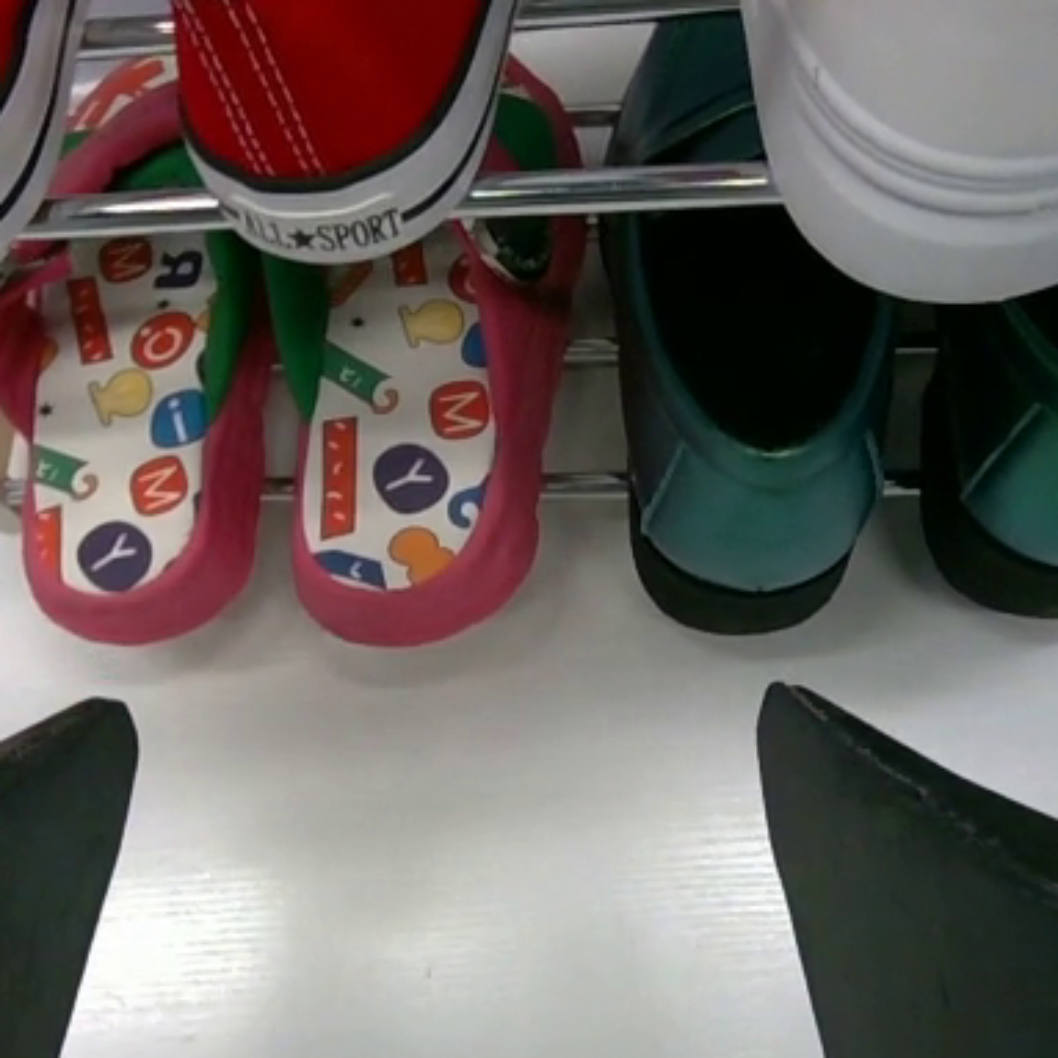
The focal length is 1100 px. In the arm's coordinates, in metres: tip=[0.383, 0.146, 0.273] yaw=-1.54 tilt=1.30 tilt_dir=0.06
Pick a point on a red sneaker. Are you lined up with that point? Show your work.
Red sneaker: at (343, 37)
Going straight down, the gripper lands at: (564, 925)
Error right in the image ≈ -0.017 m
Error up in the image ≈ 0.126 m
Image right, in the arm's axes = (cos(yaw), sin(yaw)) = (cos(-1.54), sin(-1.54)) = (0.031, -1.000)
Image up, in the arm's axes = (-sin(yaw), cos(yaw)) = (1.000, 0.031)
Move = error right × image right + error up × image up = -0.017 × (0.031, -1.000) + 0.126 × (1.000, 0.031) = (0.125, 0.021) m
Goal = tip + move = (0.383, 0.146) + (0.125, 0.021) = (0.508, 0.167) m
Length of the move = √(0.125² + 0.021²) = 0.127 m
Lined up (within 0.02 m)? 0.127 ≥ 0.02, so no
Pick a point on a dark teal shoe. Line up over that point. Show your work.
Dark teal shoe: at (755, 349)
Going straight down, the gripper lands at: (564, 925)
Error right in the image ≈ 0.067 m
Error up in the image ≈ 0.134 m
Image right, in the arm's axes = (cos(yaw), sin(yaw)) = (cos(-1.54), sin(-1.54)) = (0.031, -1.000)
Image up, in the arm's axes = (-sin(yaw), cos(yaw)) = (1.000, 0.031)
Move = error right × image right + error up × image up = 0.067 × (0.031, -1.000) + 0.134 × (1.000, 0.031) = (0.136, -0.063) m
Goal = tip + move = (0.383, 0.146) + (0.136, -0.063) = (0.519, 0.083) m
Length of the move = √(0.136² + (-0.063)²) = 0.150 m
Lined up before moving (within 0.02 m)? 0.150 ≥ 0.02, so no
